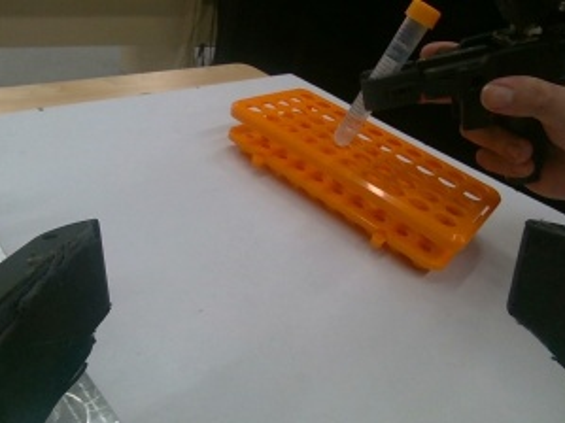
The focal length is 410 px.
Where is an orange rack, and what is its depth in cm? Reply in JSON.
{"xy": [401, 193], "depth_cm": 33.4}
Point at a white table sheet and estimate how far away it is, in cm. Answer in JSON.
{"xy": [286, 344], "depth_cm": 25.0}
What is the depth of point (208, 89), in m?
0.536
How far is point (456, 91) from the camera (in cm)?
27.4
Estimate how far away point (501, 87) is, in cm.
25.5
